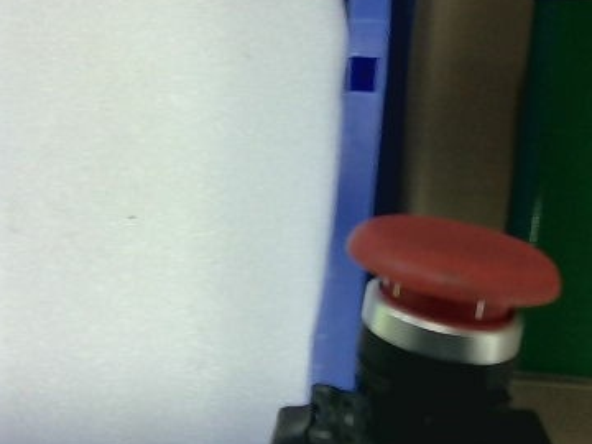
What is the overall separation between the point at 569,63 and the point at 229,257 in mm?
169

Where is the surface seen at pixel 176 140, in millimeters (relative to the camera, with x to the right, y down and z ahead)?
(-52, -36, 340)

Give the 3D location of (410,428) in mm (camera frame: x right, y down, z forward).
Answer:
(21, 37, 138)

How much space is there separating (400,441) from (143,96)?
9.28 inches

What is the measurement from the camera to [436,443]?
138mm

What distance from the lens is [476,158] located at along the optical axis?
1.178ft

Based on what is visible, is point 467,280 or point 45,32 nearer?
point 467,280

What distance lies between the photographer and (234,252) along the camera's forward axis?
34.9cm

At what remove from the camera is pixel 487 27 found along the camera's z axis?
0.345 metres

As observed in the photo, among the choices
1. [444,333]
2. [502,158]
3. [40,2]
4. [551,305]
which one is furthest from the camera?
[502,158]

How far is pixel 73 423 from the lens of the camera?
37.3 cm

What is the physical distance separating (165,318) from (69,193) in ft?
0.232

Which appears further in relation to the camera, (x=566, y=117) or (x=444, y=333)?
(x=566, y=117)

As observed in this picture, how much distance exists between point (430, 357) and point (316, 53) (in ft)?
0.701

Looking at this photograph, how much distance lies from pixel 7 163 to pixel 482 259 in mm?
264

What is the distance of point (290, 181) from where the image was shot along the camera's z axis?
1.114 ft

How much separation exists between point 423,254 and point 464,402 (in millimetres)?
28

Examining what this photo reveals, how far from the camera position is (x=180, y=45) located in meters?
0.331

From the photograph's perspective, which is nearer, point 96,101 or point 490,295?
point 490,295

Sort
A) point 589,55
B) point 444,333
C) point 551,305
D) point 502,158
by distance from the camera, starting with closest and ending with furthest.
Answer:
point 444,333 → point 589,55 → point 551,305 → point 502,158

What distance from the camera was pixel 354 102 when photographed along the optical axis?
223 mm

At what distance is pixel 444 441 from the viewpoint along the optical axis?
139 millimetres

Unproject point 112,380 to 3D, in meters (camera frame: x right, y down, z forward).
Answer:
(-0.085, 0.073, 0.367)
